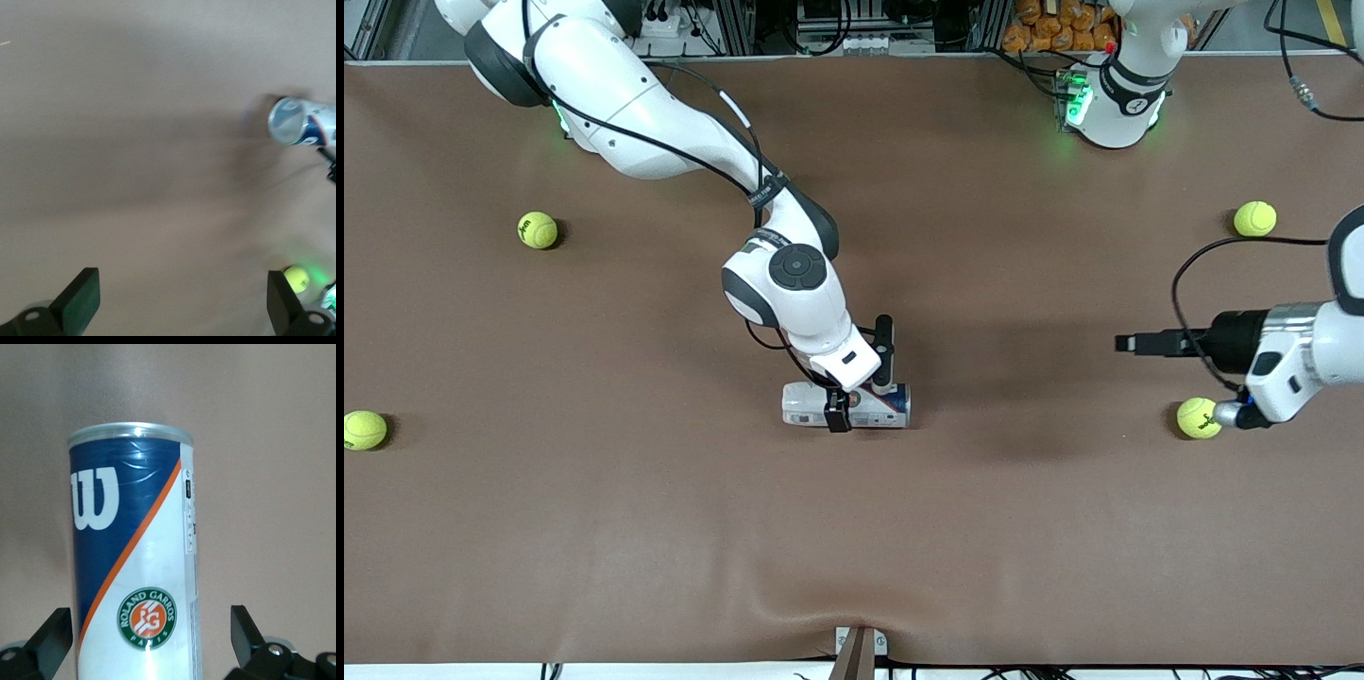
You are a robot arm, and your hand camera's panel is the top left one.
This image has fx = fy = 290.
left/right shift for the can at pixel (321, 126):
right 8.1 inches
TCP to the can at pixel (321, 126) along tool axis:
12.2 inches
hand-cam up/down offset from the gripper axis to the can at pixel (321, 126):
up 4.7 inches
